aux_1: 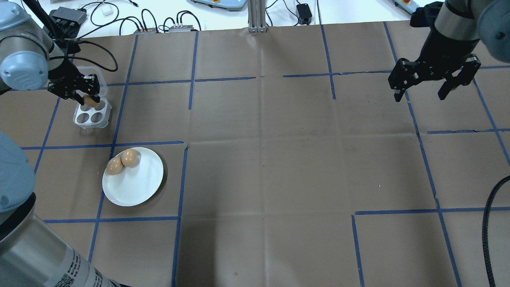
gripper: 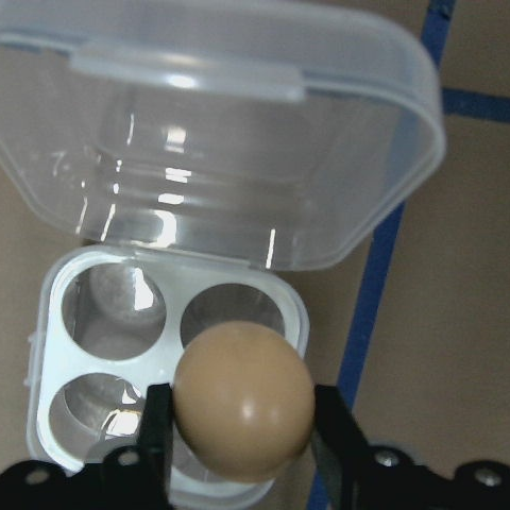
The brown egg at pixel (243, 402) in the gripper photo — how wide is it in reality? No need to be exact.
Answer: About 0.04 metres
